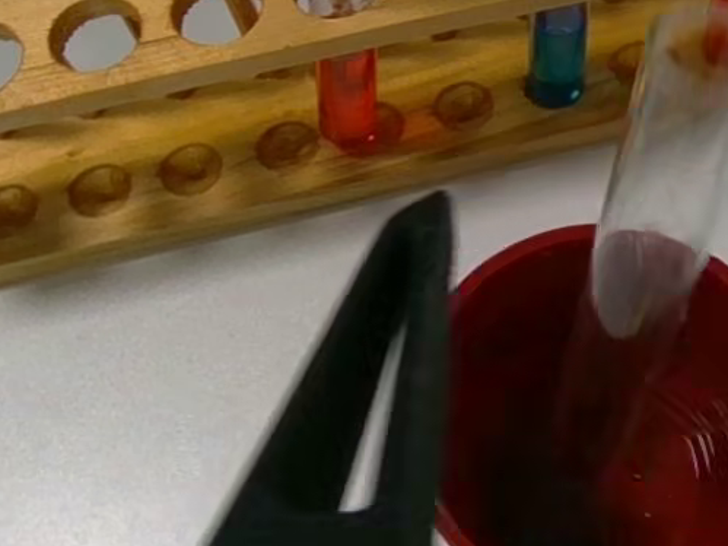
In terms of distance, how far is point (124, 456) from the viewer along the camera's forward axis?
0.30 m

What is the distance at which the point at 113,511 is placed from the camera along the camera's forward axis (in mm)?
294

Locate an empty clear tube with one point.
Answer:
(692,130)

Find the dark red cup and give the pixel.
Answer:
(625, 464)

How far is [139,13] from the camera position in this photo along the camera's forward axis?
9.81 inches

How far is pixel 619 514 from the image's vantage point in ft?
0.85

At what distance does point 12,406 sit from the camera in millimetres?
313

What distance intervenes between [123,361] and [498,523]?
0.13m

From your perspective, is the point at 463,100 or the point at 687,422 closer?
the point at 687,422

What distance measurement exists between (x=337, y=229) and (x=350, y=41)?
0.09m

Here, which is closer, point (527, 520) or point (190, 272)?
point (527, 520)

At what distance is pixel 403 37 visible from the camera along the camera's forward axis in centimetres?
23.8

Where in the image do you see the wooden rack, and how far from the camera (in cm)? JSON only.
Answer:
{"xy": [57, 158], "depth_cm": 32.5}

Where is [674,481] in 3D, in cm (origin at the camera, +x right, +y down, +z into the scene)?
(8.8, 5.9, 25.7)

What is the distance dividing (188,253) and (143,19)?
0.09m

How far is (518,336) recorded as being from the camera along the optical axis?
0.23 metres

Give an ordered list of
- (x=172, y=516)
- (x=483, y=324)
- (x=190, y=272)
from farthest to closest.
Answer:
(x=190, y=272)
(x=172, y=516)
(x=483, y=324)

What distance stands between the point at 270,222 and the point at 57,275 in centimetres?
7.0

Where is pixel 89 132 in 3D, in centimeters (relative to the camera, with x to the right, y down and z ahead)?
(-8.7, -4.6, 32.7)

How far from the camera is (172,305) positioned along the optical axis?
0.32 m
